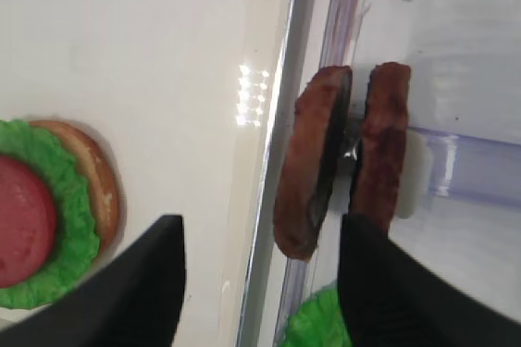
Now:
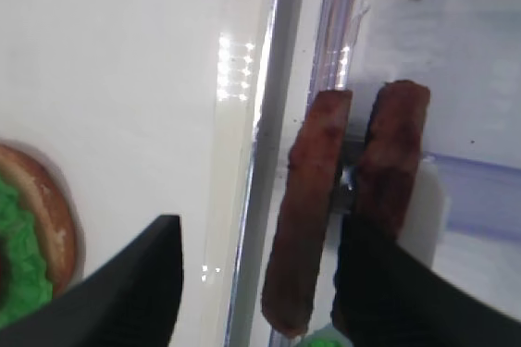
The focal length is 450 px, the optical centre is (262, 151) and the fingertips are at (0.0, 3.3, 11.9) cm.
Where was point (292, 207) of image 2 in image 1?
[298, 143]
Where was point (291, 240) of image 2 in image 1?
[297, 166]
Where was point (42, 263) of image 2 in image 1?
[91, 220]
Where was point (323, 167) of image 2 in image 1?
[321, 112]
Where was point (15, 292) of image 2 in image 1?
[67, 246]
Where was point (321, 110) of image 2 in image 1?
[321, 75]
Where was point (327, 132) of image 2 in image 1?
[325, 88]
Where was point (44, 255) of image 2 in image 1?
[94, 214]
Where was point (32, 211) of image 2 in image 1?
[86, 176]
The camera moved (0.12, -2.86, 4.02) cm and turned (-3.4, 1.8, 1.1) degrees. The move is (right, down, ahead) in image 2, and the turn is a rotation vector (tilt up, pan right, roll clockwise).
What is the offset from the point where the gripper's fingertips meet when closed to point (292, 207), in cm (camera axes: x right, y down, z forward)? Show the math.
In image 1: (298, 143)
Lens distortion: small
With the camera's turn undone = (298, 143) rotated by (3.4, -1.8, -1.1) degrees = (283, 116)
Shift in y = 116 - 207 = -91 px
Pixels from centre = 116 - 151 = -35 px
Depth = (focal length * move down - pixels from centre * move ahead) / shift = (450 * (-2.86) - (-35) * 4.02) / (-91) = (-1287 - (-140.7)) / (-91) = -1146.3 / (-91) = 12.6 cm
Right of the camera = (x - centre x) * depth / focal length = (292 - 262) * 12.6 / 450 = 0.8 cm
Down from the camera = (y - centre y) * depth / focal length = (207 - 151) * 12.6 / 450 = 1.6 cm
Offset = (right, down, depth) - fingertips = (0.8, 1.6, 12.6) - (0.0, 3.3, 11.9) = (0.8, -1.7, 0.7) cm
Between the fingers? maybe
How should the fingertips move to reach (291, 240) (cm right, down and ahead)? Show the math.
In image 1: (297, 166)
Lens distortion: small
With the camera's turn undone = (297, 166) rotated by (3.4, -1.8, -1.1) degrees = (283, 139)
Shift in y = 139 - 240 = -101 px
Pixels from centre = 139 - 151 = -12 px
Depth = (focal length * move down - pixels from centre * move ahead) / shift = (450 * (-2.86) - (-12) * 4.02) / (-101) = (-1287 - (-48.24)) / (-101) = -1238.76 / (-101) = 12.3 cm
Right of the camera = (x - centre x) * depth / focal length = (291 - 262) * 12.3 / 450 = 0.8 cm
Down from the camera = (y - centre y) * depth / focal length = (240 - 151) * 12.3 / 450 = 2.4 cm
Offset = (right, down, depth) - fingertips = (0.8, 2.4, 12.3) - (0.0, 3.3, 11.9) = (0.8, -0.9, 0.4) cm
Between the fingers? maybe
